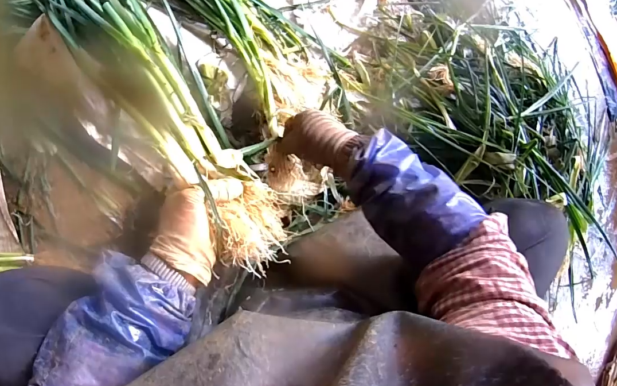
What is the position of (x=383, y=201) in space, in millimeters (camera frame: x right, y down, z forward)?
(90, 10, 415)

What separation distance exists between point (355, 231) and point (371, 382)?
407 millimetres

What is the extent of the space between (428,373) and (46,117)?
76.6cm

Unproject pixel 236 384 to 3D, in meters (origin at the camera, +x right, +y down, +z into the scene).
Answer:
(-0.042, 0.127, 0.205)

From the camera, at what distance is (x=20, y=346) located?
0.771 ft

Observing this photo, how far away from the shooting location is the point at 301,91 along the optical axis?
1.944 feet

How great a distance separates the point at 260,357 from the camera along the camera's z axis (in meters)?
0.234

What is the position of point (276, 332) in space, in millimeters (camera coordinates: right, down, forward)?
(-22, 108, 260)

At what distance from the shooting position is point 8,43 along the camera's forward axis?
1.624 feet

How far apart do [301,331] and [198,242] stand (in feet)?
0.436

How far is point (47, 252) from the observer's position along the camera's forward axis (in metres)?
0.571

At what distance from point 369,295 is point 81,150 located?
1.930ft

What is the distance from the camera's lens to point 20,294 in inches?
10.59

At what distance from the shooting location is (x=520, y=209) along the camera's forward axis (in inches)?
17.50

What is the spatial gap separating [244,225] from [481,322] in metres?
0.245

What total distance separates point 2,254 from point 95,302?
0.474 m

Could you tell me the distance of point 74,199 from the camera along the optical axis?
0.592 m

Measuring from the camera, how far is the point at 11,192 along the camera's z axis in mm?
526
